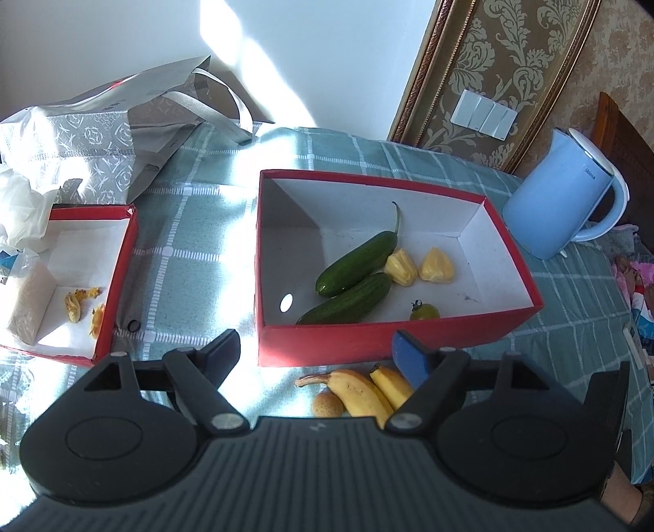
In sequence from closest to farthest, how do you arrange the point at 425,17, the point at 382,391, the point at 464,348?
the point at 382,391
the point at 464,348
the point at 425,17

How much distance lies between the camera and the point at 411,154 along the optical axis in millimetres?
568

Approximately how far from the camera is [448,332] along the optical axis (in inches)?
10.39

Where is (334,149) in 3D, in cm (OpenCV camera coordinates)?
(3.1, -19.3, 51.1)

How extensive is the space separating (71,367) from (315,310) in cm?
27.4

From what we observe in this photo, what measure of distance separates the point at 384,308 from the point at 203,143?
1.260ft

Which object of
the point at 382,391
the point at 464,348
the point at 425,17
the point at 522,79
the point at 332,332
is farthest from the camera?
the point at 522,79

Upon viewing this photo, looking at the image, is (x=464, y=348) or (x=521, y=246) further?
(x=521, y=246)

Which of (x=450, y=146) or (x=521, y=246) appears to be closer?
(x=521, y=246)

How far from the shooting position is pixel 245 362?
27.9 cm

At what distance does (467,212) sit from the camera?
0.395 m

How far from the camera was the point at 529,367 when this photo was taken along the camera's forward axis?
71 millimetres

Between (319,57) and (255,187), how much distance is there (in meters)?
0.372

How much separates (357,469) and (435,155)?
25.62 inches

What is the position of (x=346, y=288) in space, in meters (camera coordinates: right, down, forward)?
(0.032, 0.031, 0.323)

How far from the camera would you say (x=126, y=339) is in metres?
0.264

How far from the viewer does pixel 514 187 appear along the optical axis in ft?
1.956

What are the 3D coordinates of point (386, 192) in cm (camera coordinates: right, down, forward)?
(8.4, -8.1, 35.8)

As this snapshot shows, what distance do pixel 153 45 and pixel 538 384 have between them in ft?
2.533

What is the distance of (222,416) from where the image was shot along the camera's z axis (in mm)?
62

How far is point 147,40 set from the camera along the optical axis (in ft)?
1.502

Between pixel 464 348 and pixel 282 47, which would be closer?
pixel 464 348

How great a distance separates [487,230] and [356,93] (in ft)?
1.489
